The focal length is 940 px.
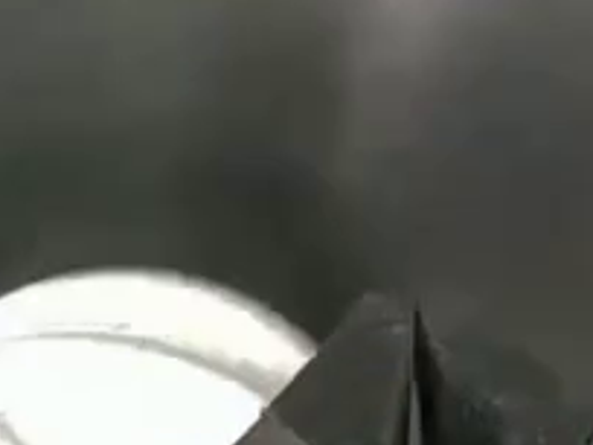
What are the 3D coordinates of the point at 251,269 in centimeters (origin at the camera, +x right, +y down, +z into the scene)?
(-0.7, 0.7, 15.2)

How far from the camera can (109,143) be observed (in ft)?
0.482

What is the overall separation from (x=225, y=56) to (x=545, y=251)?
60 millimetres

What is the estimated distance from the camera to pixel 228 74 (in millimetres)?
145

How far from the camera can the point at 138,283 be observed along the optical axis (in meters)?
0.150

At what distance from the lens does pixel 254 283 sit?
0.153 metres

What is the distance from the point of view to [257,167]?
14.8 centimetres

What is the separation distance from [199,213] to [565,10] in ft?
0.216

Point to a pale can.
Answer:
(71,437)

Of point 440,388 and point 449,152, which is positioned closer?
point 440,388

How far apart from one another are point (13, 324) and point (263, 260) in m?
0.040

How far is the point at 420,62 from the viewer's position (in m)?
0.146

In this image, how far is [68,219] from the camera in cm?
14.9

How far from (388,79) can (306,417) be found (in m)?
0.082

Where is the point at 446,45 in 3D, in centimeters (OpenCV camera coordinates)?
(2.3, -2.8, 14.5)

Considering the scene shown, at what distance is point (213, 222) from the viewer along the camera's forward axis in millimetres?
150
